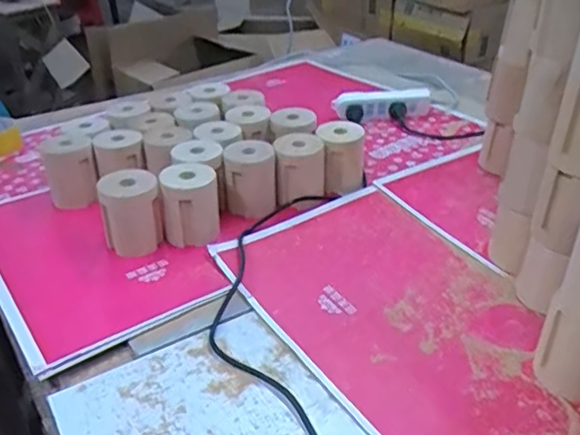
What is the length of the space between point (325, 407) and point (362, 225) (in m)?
0.320

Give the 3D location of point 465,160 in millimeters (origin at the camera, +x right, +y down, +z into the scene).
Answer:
(316, -103, 1006)

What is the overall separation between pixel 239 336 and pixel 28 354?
14.15 inches

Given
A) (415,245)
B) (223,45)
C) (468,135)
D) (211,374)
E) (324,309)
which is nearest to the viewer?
(211,374)

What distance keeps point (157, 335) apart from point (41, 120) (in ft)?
2.532

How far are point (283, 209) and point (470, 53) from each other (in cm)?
193.2

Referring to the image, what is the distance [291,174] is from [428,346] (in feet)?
1.080

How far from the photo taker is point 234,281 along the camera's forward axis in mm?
737

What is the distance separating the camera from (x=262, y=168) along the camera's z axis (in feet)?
2.744

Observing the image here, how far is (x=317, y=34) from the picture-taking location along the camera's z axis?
1.895m

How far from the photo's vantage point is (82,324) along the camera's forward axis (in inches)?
40.49

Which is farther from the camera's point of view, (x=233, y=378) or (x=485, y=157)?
(x=485, y=157)

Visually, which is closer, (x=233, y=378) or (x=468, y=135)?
(x=233, y=378)

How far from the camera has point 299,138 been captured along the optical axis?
0.883 meters

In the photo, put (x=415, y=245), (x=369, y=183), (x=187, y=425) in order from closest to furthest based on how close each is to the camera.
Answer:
(x=187, y=425) → (x=415, y=245) → (x=369, y=183)

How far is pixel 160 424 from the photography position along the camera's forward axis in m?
0.566

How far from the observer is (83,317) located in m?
1.015

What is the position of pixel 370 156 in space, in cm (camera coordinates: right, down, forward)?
(15.0, -11.3, 103.3)

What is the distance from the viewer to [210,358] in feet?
2.103

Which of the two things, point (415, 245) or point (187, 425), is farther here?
point (415, 245)

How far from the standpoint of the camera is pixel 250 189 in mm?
846

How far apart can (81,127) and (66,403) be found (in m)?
0.539

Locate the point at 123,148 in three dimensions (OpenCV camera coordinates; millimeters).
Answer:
(-263, -108, 879)
